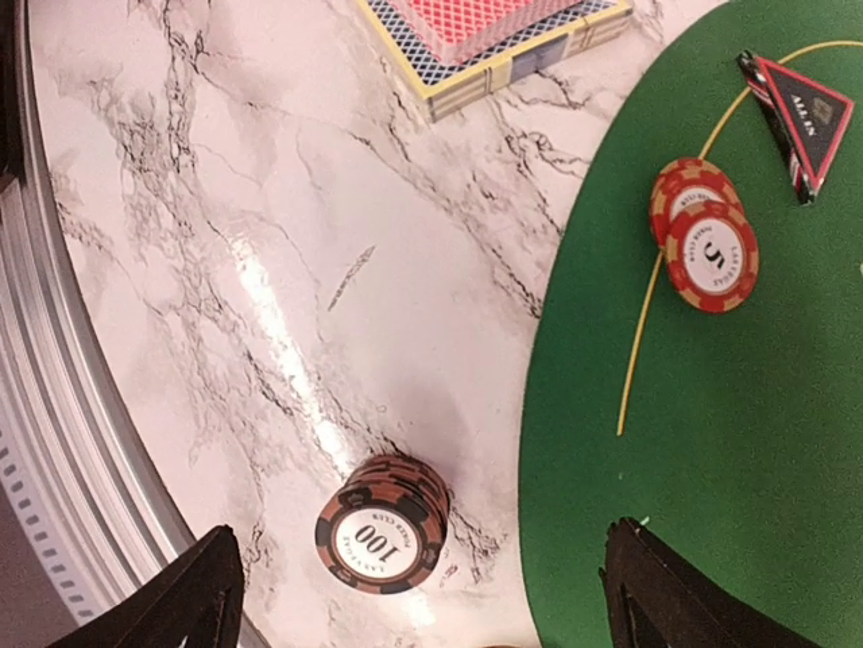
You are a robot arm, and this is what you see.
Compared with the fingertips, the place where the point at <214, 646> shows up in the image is lower.
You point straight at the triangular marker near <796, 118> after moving 16 centimetres to the right and 10 centimetres up.
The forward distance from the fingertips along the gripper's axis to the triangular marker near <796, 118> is 10 centimetres.
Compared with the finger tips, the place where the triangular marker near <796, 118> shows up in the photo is higher.
